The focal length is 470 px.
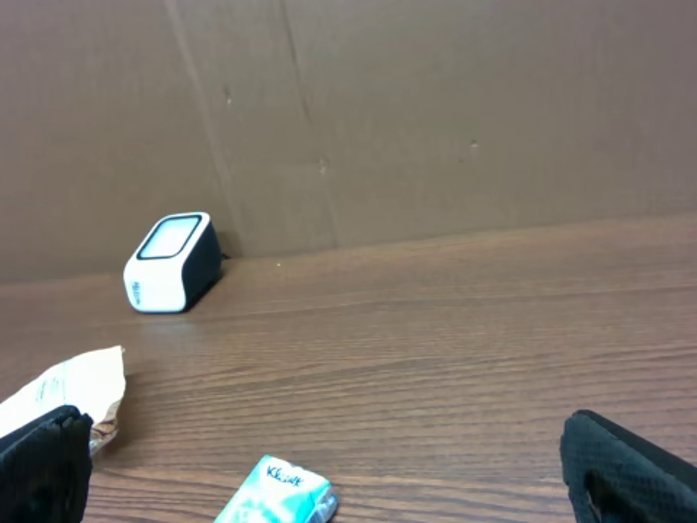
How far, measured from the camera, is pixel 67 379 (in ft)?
1.26

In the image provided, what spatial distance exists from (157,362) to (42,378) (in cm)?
11.5

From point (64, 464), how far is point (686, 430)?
34.4 cm

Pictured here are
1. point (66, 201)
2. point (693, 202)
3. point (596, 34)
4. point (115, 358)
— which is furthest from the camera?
point (66, 201)

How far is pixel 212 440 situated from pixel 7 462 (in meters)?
0.32

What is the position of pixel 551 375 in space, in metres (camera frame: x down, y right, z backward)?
(0.087, 0.154, -0.361)

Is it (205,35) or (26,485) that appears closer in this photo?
(26,485)

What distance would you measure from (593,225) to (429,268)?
0.21 metres

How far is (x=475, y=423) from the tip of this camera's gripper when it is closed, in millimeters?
269

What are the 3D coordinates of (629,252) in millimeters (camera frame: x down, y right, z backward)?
(-10, 296, -501)

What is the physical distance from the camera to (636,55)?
49.4cm

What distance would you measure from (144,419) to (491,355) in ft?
1.00

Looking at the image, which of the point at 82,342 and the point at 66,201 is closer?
the point at 82,342

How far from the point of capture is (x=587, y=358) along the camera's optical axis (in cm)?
37.2

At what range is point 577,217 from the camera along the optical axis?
58.4 cm

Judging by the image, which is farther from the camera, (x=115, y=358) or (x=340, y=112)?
(x=340, y=112)

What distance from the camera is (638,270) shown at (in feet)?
1.53

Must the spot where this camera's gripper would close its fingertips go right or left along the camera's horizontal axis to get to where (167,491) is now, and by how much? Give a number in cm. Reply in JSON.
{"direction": "left", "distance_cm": 12.6}

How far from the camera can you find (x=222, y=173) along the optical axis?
653mm

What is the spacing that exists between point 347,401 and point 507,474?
0.13 meters

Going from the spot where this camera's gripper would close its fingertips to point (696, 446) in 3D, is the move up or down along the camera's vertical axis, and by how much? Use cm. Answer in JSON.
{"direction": "down", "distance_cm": 7.7}

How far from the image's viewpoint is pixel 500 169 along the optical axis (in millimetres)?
576

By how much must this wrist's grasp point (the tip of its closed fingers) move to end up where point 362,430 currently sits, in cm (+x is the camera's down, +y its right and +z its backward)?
(9.1, 1.3, -25.4)

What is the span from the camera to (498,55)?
20.45 inches

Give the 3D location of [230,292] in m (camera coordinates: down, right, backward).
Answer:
(0.040, -0.153, -0.605)

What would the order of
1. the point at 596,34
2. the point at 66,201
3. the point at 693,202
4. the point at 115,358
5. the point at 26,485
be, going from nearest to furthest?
the point at 26,485 → the point at 115,358 → the point at 596,34 → the point at 693,202 → the point at 66,201

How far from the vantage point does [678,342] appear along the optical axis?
36.7cm
